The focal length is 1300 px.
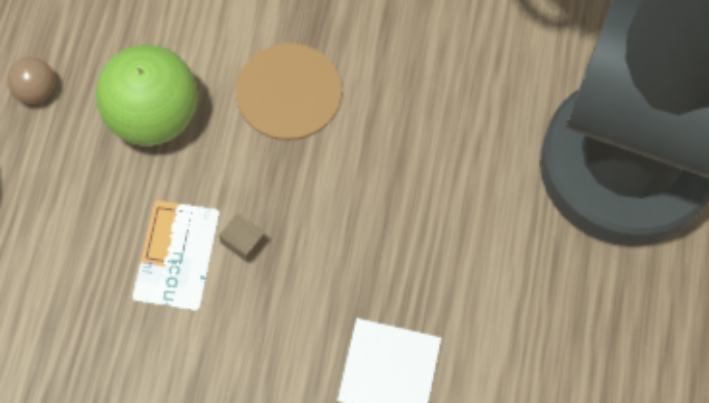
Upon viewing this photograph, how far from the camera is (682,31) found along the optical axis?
0.807m

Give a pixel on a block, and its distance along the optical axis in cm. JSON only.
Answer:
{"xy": [241, 238], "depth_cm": 103.1}

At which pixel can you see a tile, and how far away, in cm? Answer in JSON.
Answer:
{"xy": [390, 369], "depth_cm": 101.2}

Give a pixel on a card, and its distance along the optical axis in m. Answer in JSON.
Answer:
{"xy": [176, 255], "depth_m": 1.044}

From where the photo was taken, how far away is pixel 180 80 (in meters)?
1.030

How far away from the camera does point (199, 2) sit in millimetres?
1132

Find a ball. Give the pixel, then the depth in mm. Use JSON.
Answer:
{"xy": [31, 80], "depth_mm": 1060}

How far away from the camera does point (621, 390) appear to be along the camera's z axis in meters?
1.012

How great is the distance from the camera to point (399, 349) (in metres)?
1.018

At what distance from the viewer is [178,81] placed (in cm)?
102.9

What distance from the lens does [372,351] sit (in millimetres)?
1017
